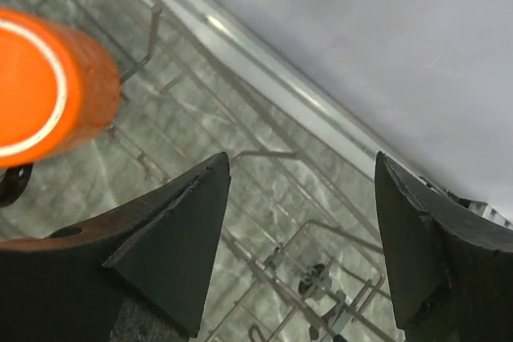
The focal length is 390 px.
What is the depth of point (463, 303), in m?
0.059
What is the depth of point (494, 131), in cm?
33.0
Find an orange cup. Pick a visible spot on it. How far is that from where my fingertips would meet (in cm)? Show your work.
Where the fingertips would meet: at (300, 164), depth ≈ 14.9 cm
Orange cup: at (40, 93), depth ≈ 19.8 cm
Forward = object depth − fingertip depth = 19.8 − 14.9 = 4.9 cm
Right of the fingertips ≈ -13.6 cm
Down from the fingertips ≈ -3.0 cm
Straight-line distance = √(forward² + right² + down²) = √(4.9² + (-13.6)² + (-3.0)²) = 14.8 cm
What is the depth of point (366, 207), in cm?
43.0
